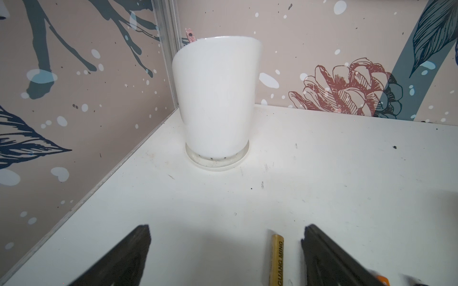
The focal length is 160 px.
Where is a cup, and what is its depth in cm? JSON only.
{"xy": [215, 99], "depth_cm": 20.2}
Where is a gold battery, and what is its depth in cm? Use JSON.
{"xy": [276, 257], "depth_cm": 16.1}
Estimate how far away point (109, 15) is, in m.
0.31
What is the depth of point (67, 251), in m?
0.18
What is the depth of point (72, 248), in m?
0.18
